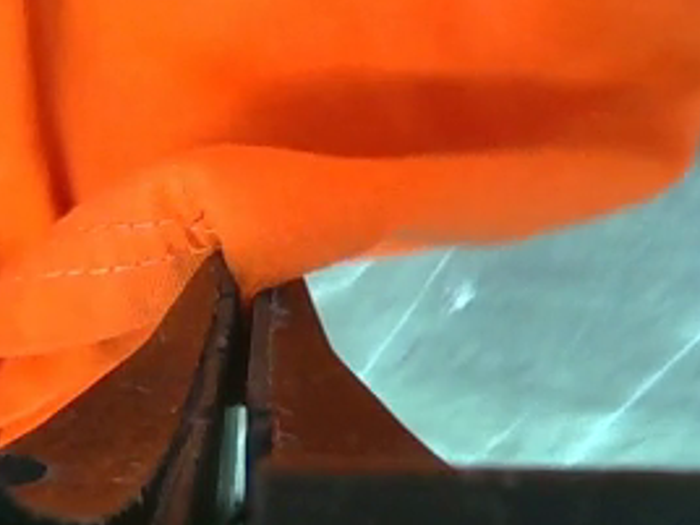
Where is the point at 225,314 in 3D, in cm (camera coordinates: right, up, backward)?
(-1.5, -0.6, -12.1)

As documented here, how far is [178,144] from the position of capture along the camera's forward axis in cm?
18.6

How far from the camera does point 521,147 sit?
181 mm

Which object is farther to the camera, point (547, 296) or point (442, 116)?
point (547, 296)

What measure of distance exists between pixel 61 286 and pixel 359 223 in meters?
0.046

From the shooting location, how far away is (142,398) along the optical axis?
0.307 ft

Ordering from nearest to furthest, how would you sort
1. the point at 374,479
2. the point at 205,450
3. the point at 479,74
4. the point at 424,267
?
the point at 374,479
the point at 205,450
the point at 479,74
the point at 424,267

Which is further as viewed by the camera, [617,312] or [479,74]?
[617,312]

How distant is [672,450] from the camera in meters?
0.232

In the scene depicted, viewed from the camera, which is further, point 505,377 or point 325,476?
point 505,377

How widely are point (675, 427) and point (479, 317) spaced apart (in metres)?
0.050

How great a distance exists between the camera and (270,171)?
14.9 centimetres

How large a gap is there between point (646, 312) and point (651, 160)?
0.041 meters

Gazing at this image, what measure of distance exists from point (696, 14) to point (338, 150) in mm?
65

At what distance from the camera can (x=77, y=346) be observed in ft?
0.505

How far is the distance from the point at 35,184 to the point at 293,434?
11.8 cm

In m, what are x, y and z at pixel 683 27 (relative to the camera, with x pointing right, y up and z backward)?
(0.054, 0.038, -0.167)

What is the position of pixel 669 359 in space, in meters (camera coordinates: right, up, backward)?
(0.065, -0.019, -0.216)

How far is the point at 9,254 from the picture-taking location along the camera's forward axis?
190 millimetres

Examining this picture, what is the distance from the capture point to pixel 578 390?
8.83 inches

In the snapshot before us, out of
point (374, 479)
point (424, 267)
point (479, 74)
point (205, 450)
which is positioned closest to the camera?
point (374, 479)

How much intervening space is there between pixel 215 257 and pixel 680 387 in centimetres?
12.0

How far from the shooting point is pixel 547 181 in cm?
17.9
